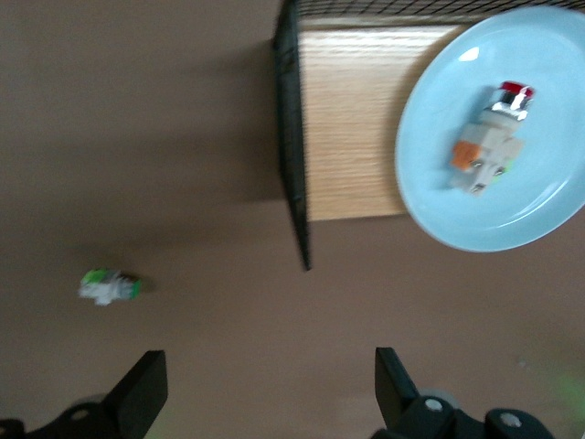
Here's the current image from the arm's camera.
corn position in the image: Can't see any corn
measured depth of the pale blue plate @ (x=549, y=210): 31.4 cm
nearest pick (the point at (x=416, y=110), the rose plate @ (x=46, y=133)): No rose plate visible
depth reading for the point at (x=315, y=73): 25.1 cm
